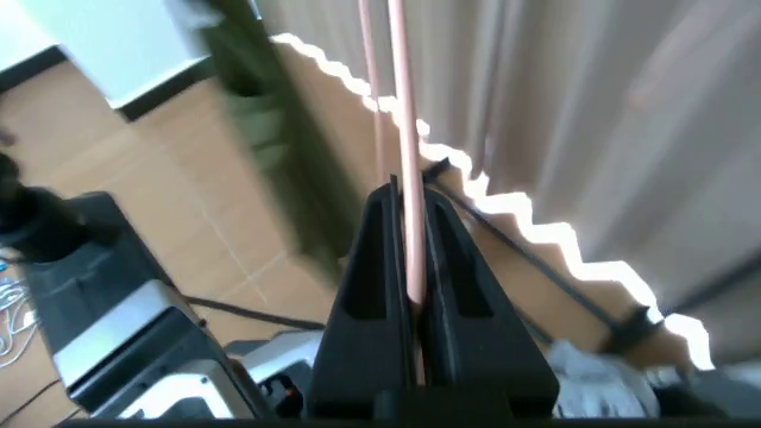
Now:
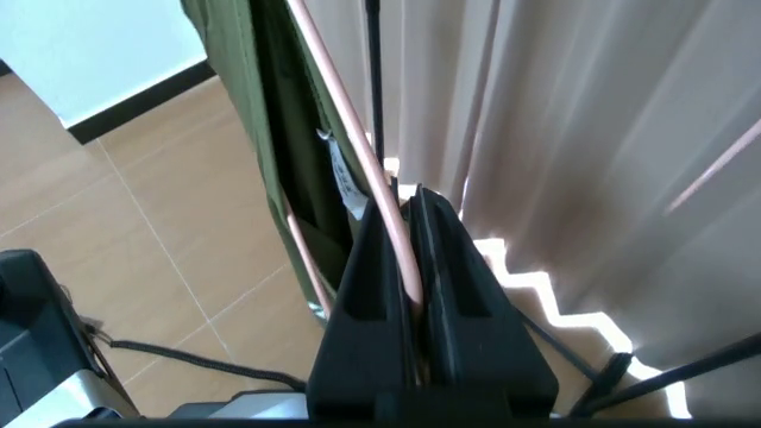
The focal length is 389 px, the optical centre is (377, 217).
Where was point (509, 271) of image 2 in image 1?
[534, 222]
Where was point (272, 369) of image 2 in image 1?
[305, 318]
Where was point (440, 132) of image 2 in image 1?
[461, 92]
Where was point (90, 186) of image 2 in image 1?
[140, 160]
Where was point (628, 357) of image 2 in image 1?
[649, 309]
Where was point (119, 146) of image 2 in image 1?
[163, 123]
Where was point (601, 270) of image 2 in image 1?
[621, 221]
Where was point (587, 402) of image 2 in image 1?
[608, 348]
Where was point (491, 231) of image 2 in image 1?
[514, 186]
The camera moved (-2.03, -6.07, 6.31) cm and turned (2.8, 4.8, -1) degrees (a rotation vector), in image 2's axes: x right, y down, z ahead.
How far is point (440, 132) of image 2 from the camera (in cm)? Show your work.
Match in image 1: (461, 92)
Lens distortion: small
With the camera's turn undone = (461, 92) rotated by (-2.8, -4.8, 1) degrees = (428, 115)
Shift in y = 115 - 132 = -17 px
Pixels from centre = 115 - 217 = -102 px
Depth = (focal length · move down - pixels from centre · move ahead) / shift = (389 · (-6.07) - (-102) · 6.31) / (-17) = (-2361.23 - (-643.62)) / (-17) = -1717.61 / (-17) = 101.0 cm
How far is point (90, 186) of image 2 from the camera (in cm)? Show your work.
Match in image 1: (140, 160)
Lens distortion: small
With the camera's turn undone = (140, 160) rotated by (-2.8, -4.8, 1) degrees = (95, 172)
Shift in y = 172 - 186 = -14 px
Pixels from centre = 172 - 217 = -45 px
Depth = (focal length · move down - pixels from centre · move ahead) / shift = (389 · (-6.07) - (-45) · 6.31) / (-14) = (-2361.23 - (-283.95)) / (-14) = -2077.28 / (-14) = 148.4 cm
